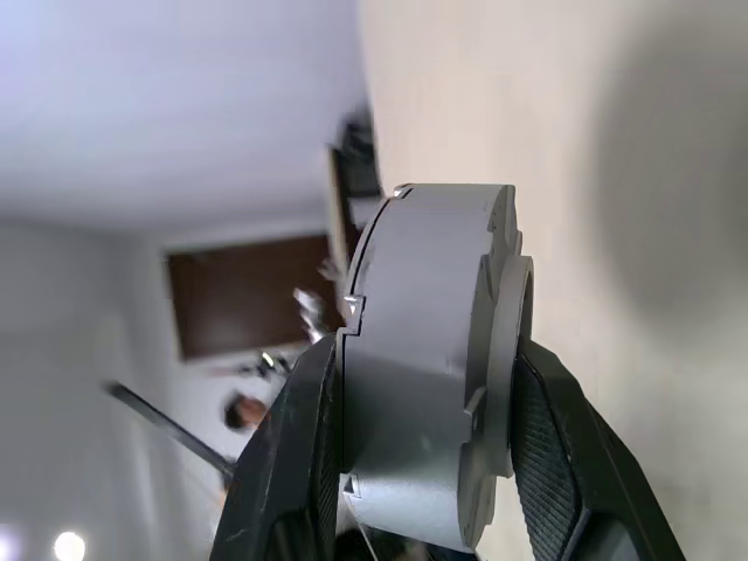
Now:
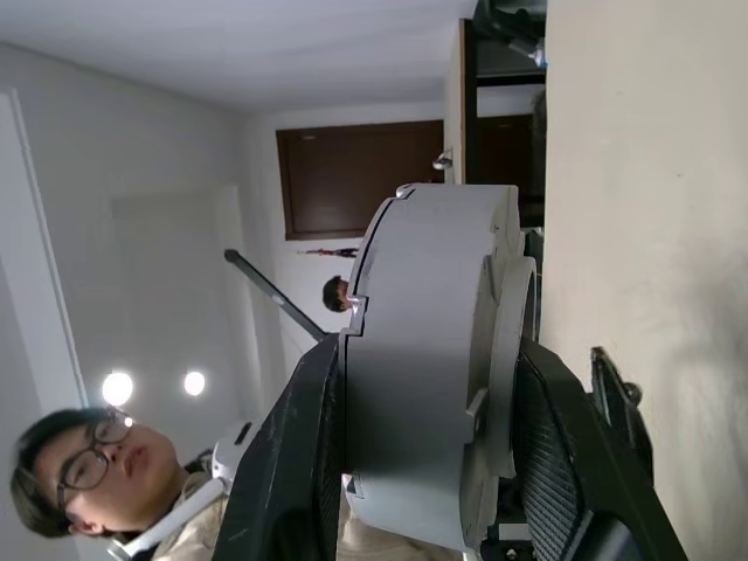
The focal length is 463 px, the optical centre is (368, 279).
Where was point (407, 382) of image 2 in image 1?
moved
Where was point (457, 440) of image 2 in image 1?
on the gripper
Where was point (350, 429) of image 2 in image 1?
on the gripper
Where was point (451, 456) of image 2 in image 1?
on the gripper
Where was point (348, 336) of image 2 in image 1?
on the gripper
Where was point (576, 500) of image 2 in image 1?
on the gripper
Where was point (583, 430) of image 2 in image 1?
on the gripper
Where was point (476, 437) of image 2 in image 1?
on the gripper
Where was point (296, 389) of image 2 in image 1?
on the gripper
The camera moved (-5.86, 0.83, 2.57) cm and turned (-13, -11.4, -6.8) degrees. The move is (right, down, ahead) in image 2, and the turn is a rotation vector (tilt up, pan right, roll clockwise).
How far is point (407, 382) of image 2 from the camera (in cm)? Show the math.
In image 1: it moved, so can't triangulate
Depth by eye: about 7.9 cm
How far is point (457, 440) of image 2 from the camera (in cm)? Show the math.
In image 1: it moves with the camera, so can't triangulate
Depth by eye: about 7.6 cm
